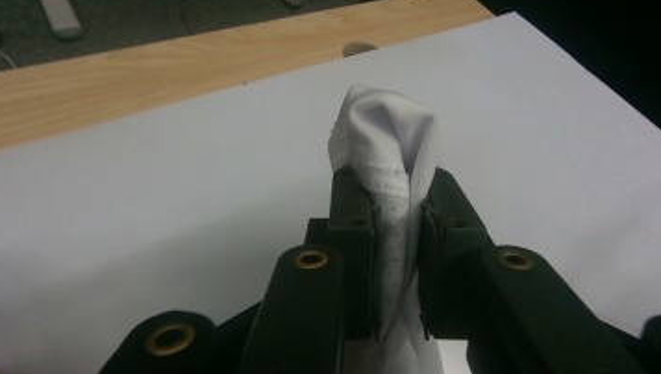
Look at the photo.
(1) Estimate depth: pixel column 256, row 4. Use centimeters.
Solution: 144.6 centimeters.
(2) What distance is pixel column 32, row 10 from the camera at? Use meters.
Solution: 1.218 meters.
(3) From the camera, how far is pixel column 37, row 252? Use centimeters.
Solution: 23.5 centimeters.
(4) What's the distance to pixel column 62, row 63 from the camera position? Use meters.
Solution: 0.344 meters.
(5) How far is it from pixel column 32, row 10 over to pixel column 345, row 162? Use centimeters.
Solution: 150.9 centimeters.
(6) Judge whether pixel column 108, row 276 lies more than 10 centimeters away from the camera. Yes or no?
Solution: Yes.
